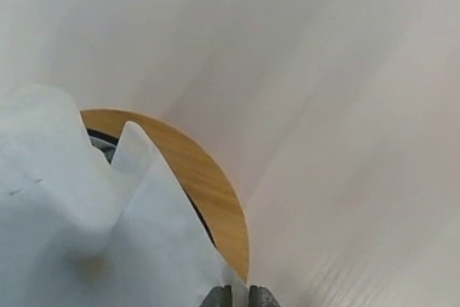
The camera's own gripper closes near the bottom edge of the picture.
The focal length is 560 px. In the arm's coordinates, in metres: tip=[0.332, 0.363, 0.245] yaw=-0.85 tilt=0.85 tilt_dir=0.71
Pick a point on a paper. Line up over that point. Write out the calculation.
Paper: pixel (26, 263)
Where the gripper would land: (239, 267)
Gap right in the picture ≈ -0.065 m
Gap up in the picture ≈ 0.008 m
Picture right, in the arm's axes = (cos(yaw), sin(yaw)) = (cos(-0.85), sin(-0.85)) = (0.660, -0.751)
Picture up, in the arm's axes = (-sin(yaw), cos(yaw)) = (0.751, 0.660)
Move = gap right × picture right + gap up × picture up = -0.065 × (0.660, -0.751) + 0.008 × (0.751, 0.660) = (-0.037, 0.054) m
New position = tip + move = (0.332, 0.363) + (-0.037, 0.054) = (0.295, 0.417) m
Distance to move = √((-0.037)² + 0.054²) = 0.065 m
Lined up to begin with (within 0.02 m)? 0.065 ≥ 0.02, so no
